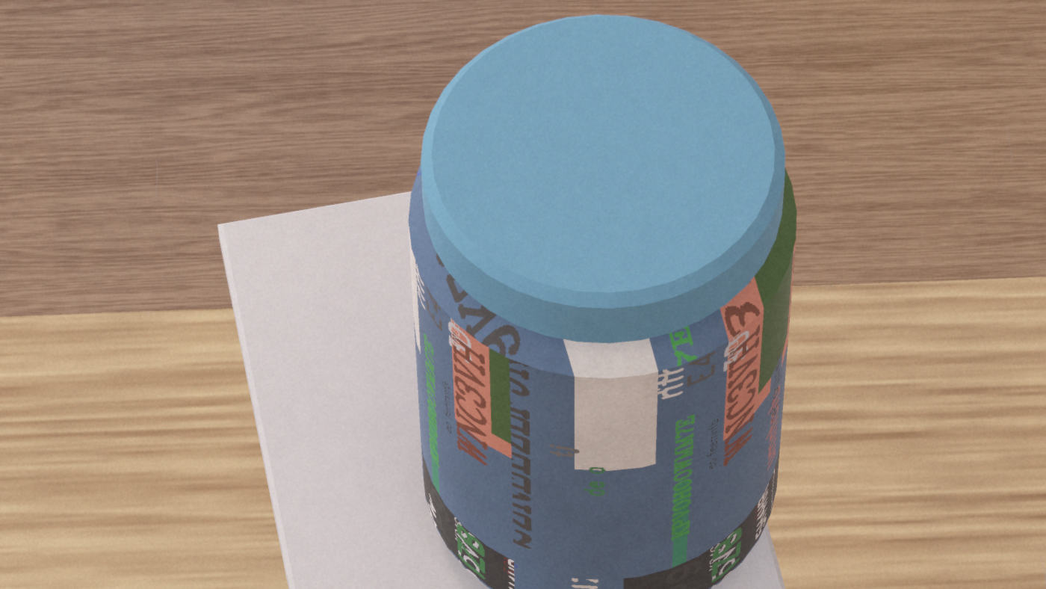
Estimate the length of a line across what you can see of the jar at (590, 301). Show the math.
Actual span ~ 7.0 cm
Endpoints: (413, 301), (790, 301)
Span in pixels = 790 - 413 = 377 px
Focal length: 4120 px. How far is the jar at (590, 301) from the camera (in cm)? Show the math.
Depth = focal length * actual span / span in pixels = 4120 * 7.0 / 377 = 76.5 cm
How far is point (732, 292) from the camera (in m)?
0.74
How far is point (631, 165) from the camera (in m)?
0.74
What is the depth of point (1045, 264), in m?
2.11
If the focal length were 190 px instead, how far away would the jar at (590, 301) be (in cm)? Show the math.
Depth = focal length * actual span / span in pixels = 190 * 7.0 / 377 = 3.5 cm
